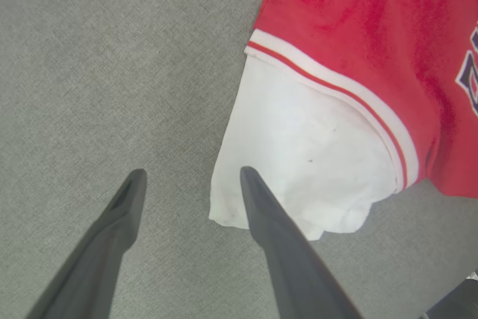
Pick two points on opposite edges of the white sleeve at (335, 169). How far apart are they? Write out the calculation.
Physical span ≈ 12.4 cm
Endpoints: (224, 137), (396, 188)
Span in pixels = √((396 − 224)² + (188 − 137)²) = 179 px
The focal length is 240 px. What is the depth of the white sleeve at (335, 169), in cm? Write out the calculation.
Distance = focal length × physical span / span in pixels = 240 × 12.4 / 179 = 16.6 cm
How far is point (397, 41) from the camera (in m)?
0.16
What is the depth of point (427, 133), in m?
0.15
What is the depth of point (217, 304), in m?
0.19
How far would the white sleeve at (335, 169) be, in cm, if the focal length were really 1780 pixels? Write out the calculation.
Distance = focal length × physical span / span in pixels = 1780 × 12.4 / 179 = 123.3 cm
